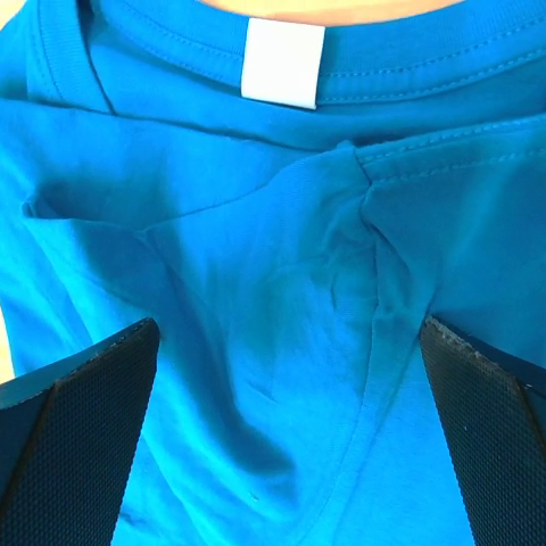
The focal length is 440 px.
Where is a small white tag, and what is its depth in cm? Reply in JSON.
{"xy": [282, 56], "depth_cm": 14.0}
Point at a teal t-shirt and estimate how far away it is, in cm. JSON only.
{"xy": [470, 176], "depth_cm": 12.8}
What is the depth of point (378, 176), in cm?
13.4
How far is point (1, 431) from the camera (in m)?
0.070
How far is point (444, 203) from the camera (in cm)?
13.3
